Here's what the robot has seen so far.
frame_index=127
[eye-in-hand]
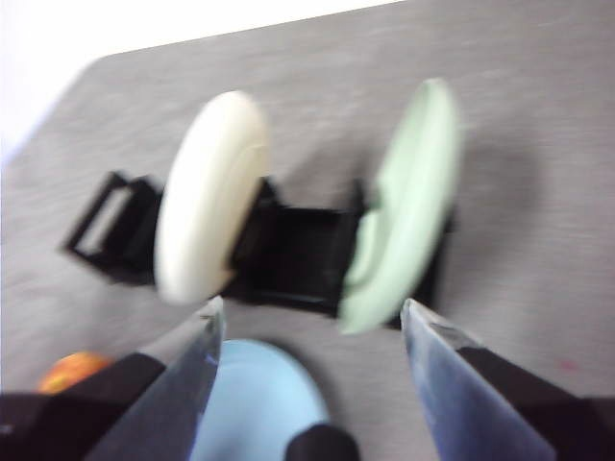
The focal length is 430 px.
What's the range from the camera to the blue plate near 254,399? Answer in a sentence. By my estimate, the blue plate near 254,399 is 380 mm from the camera.
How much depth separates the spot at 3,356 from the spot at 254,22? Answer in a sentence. Measured from the camera, the spot at 254,22 sits behind the spot at 3,356 by 246 mm.
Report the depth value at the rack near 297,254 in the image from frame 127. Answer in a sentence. The rack near 297,254 in the image from frame 127 lies at roughly 452 mm from the camera.
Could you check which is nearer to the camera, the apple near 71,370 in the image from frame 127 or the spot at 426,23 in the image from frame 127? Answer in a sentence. Of the apple near 71,370 in the image from frame 127 and the spot at 426,23 in the image from frame 127, the shallower in depth is the apple near 71,370 in the image from frame 127.
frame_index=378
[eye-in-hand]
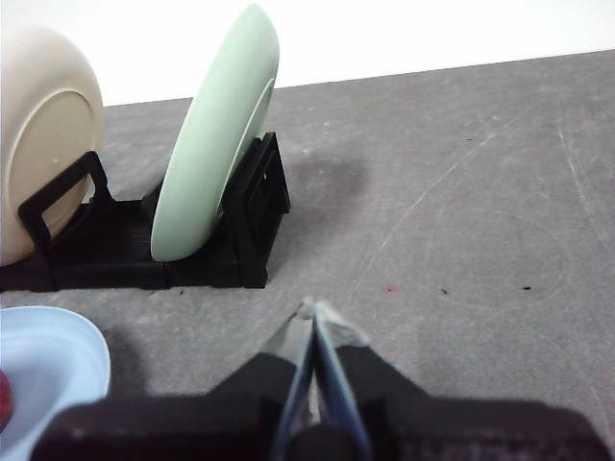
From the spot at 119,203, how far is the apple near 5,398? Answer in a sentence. The estimated distance from the apple near 5,398 to the spot at 119,203 is 218 mm.
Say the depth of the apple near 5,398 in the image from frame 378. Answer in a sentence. The apple near 5,398 in the image from frame 378 appears at a camera distance of 255 mm.
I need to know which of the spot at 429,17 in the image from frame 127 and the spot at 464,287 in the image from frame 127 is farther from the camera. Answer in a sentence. For the spot at 429,17 in the image from frame 127 versus the spot at 464,287 in the image from frame 127, the deeper object is the spot at 429,17 in the image from frame 127.
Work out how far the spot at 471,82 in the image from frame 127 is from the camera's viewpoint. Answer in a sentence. The distance from the camera to the spot at 471,82 in the image from frame 127 is 507 mm.
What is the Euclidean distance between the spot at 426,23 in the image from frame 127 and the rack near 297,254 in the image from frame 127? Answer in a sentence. distance from the spot at 426,23 in the image from frame 127 to the rack near 297,254 in the image from frame 127 is roughly 388 mm
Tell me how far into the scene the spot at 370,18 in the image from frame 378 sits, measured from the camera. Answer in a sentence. From where the picture was taken, the spot at 370,18 in the image from frame 378 is about 673 mm away.
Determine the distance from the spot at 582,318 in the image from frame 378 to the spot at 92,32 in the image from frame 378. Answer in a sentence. The Euclidean distance from the spot at 582,318 in the image from frame 378 to the spot at 92,32 in the image from frame 378 measures 809 mm.
